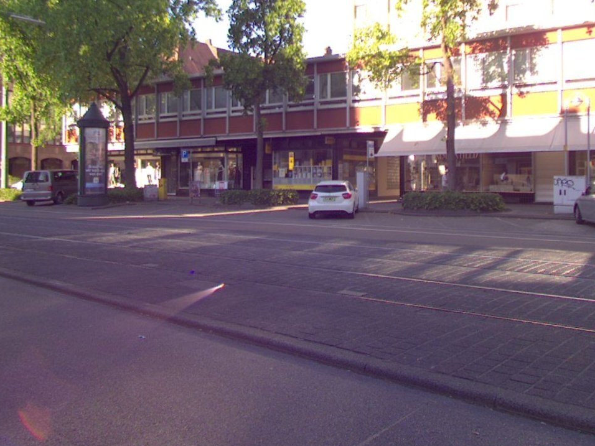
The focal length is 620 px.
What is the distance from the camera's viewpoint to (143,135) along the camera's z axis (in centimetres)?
4375

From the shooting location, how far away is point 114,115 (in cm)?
4545

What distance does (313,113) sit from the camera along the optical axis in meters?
34.9

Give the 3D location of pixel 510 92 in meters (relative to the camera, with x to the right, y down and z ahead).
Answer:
(9.82, -5.80, 27.98)

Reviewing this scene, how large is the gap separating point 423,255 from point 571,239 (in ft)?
23.6

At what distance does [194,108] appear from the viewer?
45726mm

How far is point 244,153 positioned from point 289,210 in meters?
15.1

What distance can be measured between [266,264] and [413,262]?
234 centimetres

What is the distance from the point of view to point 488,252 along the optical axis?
11316 mm

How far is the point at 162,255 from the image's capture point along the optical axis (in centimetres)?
1087

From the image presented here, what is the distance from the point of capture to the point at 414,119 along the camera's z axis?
1229 inches

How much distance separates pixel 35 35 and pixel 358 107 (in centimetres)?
1926

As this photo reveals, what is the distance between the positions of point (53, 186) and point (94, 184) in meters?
3.76

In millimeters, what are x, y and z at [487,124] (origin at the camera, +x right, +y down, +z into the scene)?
(9009, -4557, 29003)

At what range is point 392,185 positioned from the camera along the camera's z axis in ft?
139

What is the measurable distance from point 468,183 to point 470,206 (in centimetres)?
1103

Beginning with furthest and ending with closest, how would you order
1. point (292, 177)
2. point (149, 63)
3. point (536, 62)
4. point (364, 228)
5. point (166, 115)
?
point (166, 115), point (292, 177), point (149, 63), point (536, 62), point (364, 228)

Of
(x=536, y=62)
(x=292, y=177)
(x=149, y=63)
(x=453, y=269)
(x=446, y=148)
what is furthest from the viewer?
(x=292, y=177)

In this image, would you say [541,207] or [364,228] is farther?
[541,207]

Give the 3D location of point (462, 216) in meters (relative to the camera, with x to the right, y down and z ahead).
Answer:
(6.30, -0.24, 23.63)

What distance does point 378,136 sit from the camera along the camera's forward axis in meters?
34.9

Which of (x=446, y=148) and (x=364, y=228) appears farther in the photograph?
(x=446, y=148)

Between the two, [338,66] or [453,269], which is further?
[338,66]
